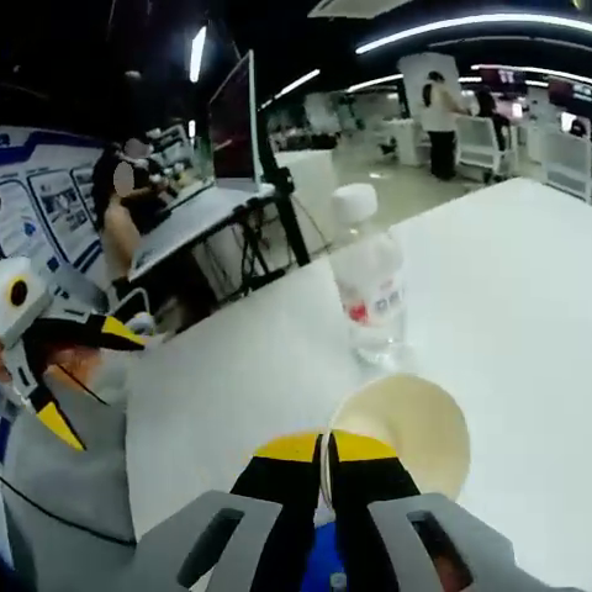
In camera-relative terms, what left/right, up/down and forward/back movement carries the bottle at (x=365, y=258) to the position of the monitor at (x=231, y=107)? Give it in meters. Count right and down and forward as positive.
[-0.190, -0.321, 0.156]
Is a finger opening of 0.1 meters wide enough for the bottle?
Yep.
